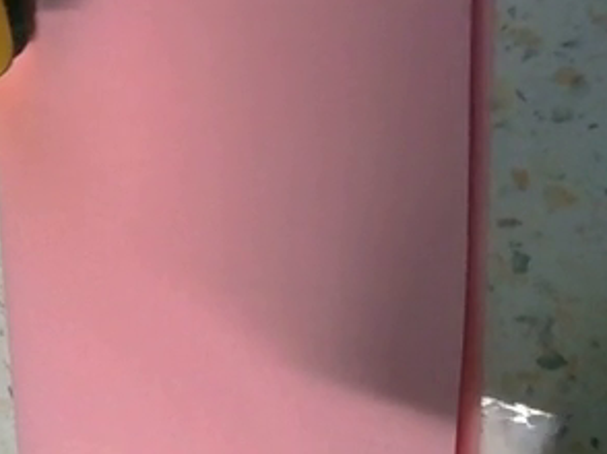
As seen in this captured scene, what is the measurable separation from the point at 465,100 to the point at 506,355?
0.03 m

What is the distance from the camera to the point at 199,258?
0.408 feet

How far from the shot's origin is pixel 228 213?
0.384ft

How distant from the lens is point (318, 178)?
0.340 ft

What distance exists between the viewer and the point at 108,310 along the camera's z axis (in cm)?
14.4

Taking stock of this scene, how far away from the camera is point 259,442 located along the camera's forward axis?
0.13 metres

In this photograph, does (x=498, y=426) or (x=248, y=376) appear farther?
(x=248, y=376)

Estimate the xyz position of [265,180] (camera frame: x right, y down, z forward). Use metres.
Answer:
(-0.005, -0.006, 0.110)

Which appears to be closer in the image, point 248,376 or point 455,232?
point 455,232

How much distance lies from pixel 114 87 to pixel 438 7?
5.9 cm

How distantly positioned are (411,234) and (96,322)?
7.4 centimetres

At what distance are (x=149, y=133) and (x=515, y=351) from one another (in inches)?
2.50

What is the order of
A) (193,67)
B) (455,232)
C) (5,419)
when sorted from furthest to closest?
(5,419)
(193,67)
(455,232)

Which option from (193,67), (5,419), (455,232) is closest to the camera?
(455,232)

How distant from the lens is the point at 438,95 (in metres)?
0.09

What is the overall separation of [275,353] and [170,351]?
0.082 feet

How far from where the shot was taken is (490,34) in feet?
0.27

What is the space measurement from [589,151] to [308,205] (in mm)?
39

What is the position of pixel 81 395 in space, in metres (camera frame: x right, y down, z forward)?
(-0.043, 0.033, 0.158)

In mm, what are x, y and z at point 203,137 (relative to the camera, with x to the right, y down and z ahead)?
(-14, -13, 116)

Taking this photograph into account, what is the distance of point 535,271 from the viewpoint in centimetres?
8.7

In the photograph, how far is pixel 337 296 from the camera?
0.353ft

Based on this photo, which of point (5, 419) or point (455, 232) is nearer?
point (455, 232)
